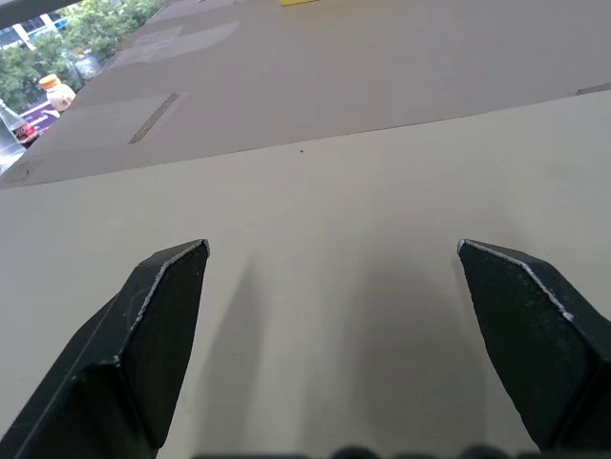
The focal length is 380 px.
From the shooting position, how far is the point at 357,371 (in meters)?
0.101

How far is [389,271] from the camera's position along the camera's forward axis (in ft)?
0.391

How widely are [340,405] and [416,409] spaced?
0.019 m

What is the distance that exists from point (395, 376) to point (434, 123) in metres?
0.113

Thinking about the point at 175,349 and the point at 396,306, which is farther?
the point at 396,306

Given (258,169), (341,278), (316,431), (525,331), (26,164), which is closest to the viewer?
(525,331)

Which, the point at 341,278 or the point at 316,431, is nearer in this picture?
the point at 316,431

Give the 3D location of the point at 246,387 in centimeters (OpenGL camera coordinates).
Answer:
(-1.7, -4.4, -10.6)

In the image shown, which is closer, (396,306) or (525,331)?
(525,331)

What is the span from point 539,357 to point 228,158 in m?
0.158

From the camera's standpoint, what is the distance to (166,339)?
71mm

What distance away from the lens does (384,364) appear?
3.96 inches

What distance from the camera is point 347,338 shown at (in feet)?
0.356

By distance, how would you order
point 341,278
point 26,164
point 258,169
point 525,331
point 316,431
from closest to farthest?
point 525,331 < point 316,431 < point 341,278 < point 258,169 < point 26,164

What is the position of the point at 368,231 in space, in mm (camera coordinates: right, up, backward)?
(22, 0, -132)

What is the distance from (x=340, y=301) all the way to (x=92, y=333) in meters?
0.072

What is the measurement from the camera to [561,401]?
62 mm

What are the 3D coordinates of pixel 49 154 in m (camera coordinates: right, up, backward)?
(-0.184, 0.056, -0.264)

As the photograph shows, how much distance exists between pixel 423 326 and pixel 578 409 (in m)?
0.045

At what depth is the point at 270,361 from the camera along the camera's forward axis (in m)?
0.109

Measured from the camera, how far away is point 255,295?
12.5 centimetres

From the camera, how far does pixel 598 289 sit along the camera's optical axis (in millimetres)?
103

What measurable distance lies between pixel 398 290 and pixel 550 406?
0.053 m
